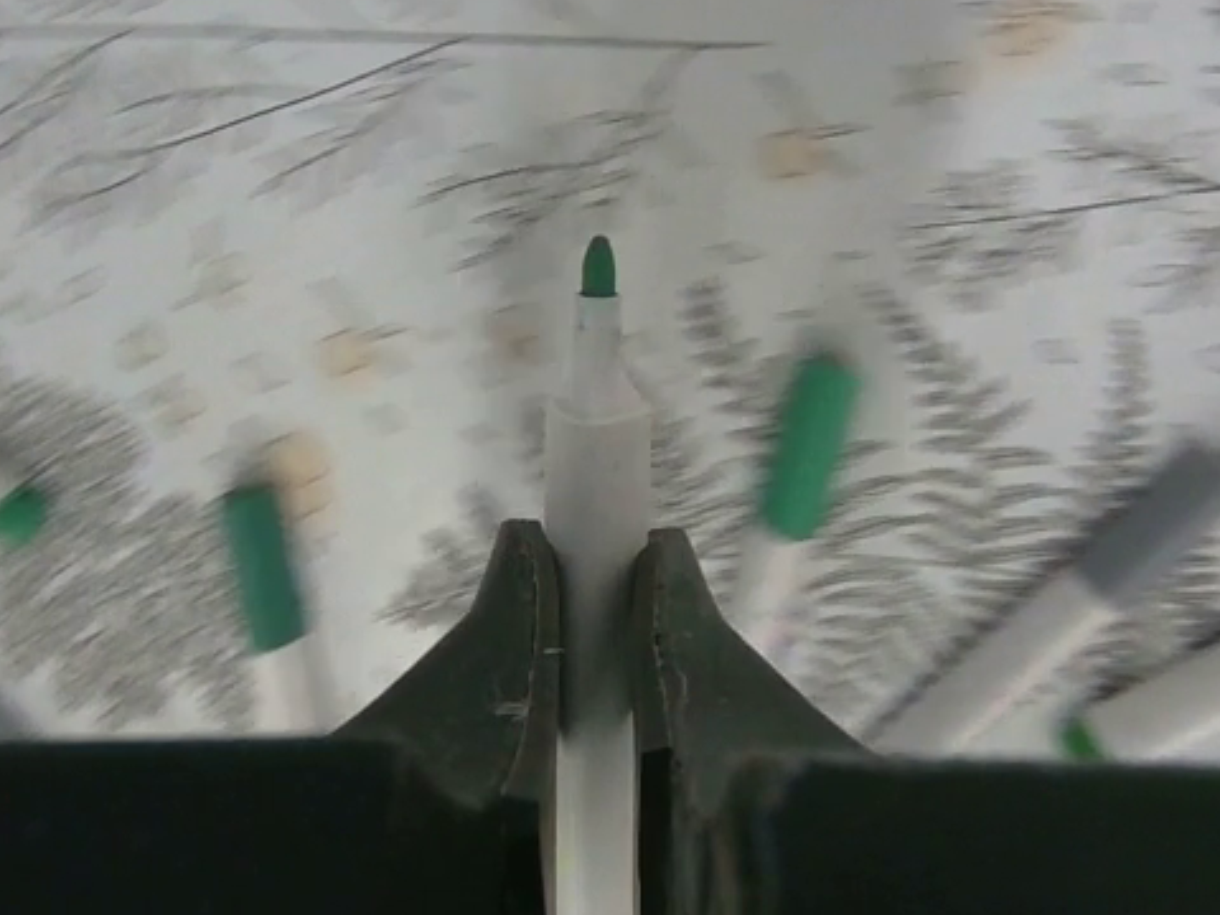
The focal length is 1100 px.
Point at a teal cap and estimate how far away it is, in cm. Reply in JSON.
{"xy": [819, 392], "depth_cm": 18.9}
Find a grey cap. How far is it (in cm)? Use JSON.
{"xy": [1127, 557], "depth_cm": 18.8}
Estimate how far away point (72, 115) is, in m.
0.202
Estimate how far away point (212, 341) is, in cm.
20.9
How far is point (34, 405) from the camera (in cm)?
21.6
